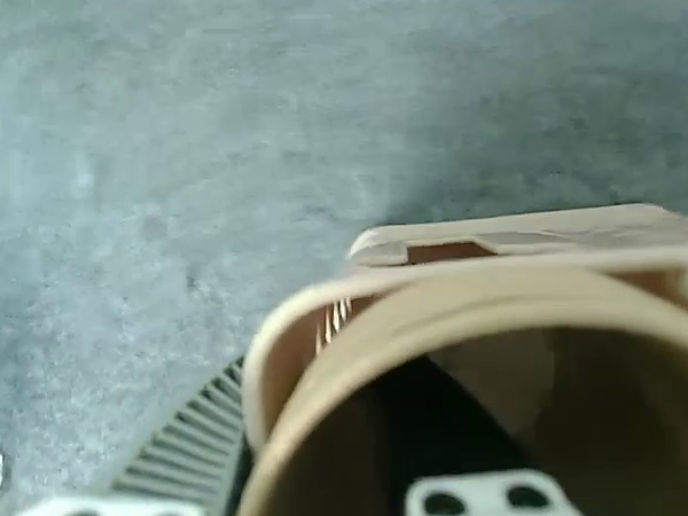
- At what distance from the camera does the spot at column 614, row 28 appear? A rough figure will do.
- 8 inches
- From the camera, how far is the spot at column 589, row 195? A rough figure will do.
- 9 inches
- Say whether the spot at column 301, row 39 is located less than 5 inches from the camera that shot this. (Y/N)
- N
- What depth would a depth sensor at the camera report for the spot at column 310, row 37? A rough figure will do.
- 9 inches
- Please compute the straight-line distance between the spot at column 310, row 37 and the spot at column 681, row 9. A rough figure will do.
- 6 inches
